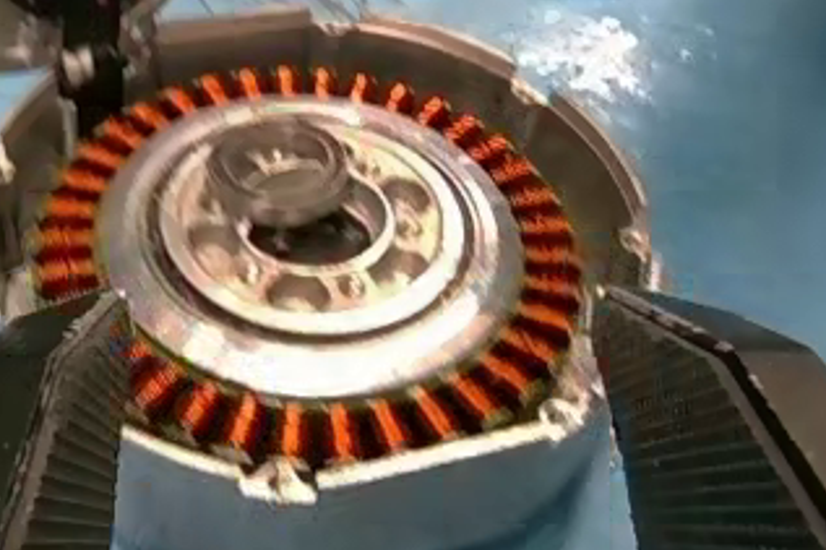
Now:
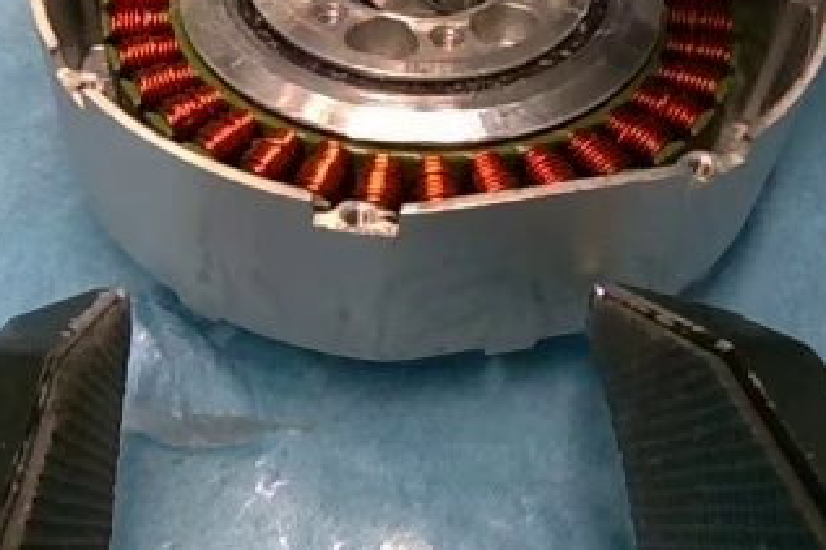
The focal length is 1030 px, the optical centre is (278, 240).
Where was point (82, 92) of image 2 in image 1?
hidden
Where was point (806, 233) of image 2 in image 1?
hidden
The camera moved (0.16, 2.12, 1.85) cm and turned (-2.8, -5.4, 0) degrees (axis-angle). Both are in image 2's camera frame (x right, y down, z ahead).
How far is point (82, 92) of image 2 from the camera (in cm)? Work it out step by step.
Match in image 1: hidden, so can't triangulate
Estimated depth ≈ 11.5 cm
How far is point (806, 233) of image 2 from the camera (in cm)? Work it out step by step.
Match in image 1: hidden, so can't triangulate
Estimated depth ≈ 13.4 cm
